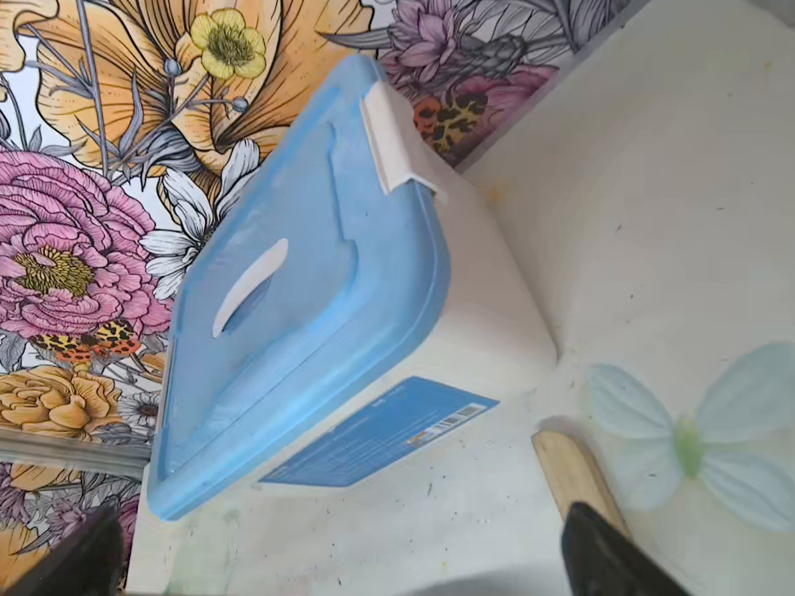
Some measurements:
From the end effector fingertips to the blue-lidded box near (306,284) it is 19.5 cm.
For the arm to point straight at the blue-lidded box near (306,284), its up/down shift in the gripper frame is 4.5 cm down.
